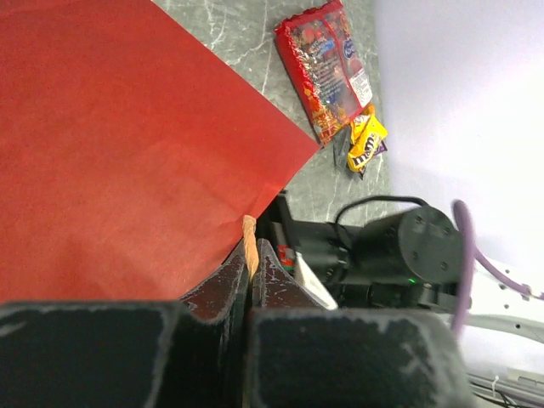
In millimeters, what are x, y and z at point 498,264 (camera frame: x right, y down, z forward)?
(220, 56, 318)

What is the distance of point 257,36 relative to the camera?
1.819ft

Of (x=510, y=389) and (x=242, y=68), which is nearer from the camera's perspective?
(x=242, y=68)

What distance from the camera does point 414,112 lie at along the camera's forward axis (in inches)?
32.75

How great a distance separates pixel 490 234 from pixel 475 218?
0.151ft

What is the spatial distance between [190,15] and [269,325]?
53.0 cm

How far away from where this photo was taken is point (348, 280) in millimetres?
309

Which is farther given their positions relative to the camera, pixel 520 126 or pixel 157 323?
pixel 520 126

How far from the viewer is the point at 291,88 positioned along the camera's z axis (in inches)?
23.80

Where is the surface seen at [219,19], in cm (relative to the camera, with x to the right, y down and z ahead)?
(-7.8, -28.6, 50.4)

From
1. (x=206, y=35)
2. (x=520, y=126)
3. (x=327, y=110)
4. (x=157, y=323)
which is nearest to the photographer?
(x=157, y=323)

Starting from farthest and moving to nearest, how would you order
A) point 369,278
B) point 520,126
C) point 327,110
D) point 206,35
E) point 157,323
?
point 520,126, point 327,110, point 206,35, point 369,278, point 157,323

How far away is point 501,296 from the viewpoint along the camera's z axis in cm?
30.9

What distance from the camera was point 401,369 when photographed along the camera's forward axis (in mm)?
35

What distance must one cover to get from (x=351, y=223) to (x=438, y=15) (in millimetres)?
538

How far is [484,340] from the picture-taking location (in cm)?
77.3

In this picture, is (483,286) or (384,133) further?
(384,133)

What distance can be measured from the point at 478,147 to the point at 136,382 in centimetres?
85.9

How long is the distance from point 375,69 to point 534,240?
522 millimetres

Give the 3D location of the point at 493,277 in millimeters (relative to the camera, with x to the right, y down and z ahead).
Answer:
(211, 68, 313)

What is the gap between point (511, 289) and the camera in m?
0.31

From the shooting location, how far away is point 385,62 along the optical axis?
87.8cm

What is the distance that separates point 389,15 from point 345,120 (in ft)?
1.47
